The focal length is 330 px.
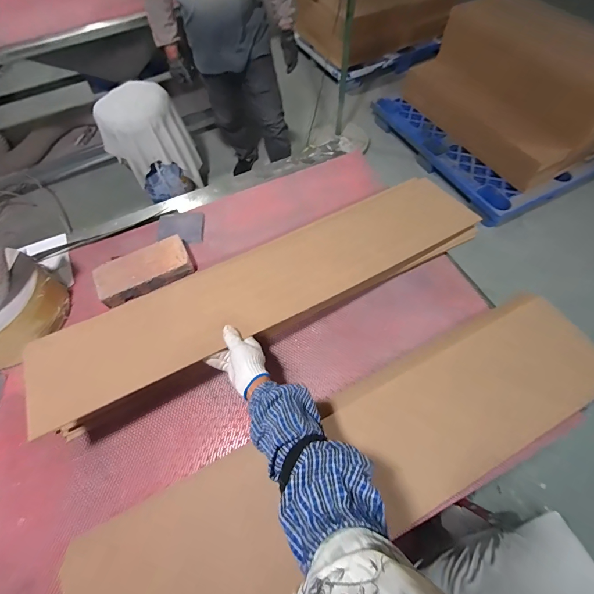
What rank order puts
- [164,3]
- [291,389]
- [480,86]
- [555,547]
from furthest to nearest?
[480,86], [164,3], [555,547], [291,389]

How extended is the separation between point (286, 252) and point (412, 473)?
1.644ft

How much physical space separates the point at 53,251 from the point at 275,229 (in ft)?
1.91

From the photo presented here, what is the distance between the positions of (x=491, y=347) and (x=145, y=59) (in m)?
2.51

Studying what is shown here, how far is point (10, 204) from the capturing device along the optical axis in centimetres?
202.9

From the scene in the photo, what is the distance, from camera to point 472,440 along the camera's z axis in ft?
1.94

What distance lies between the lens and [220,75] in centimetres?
148.5

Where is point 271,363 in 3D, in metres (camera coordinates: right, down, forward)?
(-0.054, 0.143, 0.710)

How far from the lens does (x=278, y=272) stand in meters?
0.72

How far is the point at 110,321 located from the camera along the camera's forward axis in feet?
2.13

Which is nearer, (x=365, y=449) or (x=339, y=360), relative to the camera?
(x=365, y=449)

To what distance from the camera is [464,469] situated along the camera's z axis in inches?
22.55

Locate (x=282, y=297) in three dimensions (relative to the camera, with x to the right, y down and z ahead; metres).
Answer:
(-0.031, 0.001, 0.680)

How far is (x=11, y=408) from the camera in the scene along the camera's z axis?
682mm

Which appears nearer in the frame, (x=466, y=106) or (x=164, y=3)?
(x=164, y=3)

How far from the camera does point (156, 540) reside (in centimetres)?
54.1

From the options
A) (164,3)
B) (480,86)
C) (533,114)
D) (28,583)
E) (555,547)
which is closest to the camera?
(28,583)

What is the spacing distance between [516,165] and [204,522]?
1975 mm

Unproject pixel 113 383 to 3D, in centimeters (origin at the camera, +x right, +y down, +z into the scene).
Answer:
(-31.5, 14.9, 56.5)

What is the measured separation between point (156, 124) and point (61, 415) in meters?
1.44

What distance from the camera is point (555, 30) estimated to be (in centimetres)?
156.1

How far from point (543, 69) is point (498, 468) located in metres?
1.94

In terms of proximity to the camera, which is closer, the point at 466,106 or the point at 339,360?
the point at 339,360
